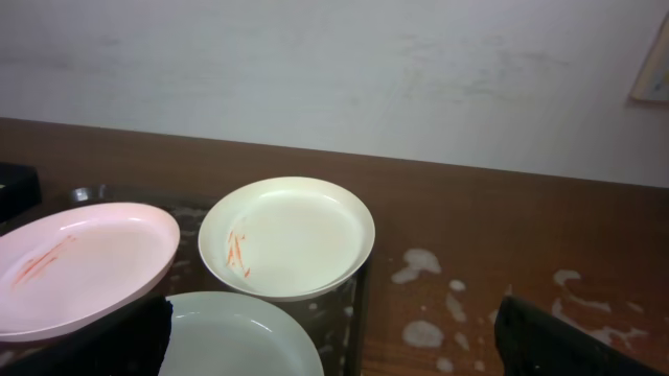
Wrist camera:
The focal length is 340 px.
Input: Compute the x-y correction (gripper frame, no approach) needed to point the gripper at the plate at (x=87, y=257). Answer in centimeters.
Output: left: 26.1, then down: 14.5
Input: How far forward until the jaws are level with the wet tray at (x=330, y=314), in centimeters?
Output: 15.8
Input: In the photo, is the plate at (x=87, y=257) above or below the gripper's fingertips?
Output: above
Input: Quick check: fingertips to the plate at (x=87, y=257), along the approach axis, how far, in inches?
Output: 8.6
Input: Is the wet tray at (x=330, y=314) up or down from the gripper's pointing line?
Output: down
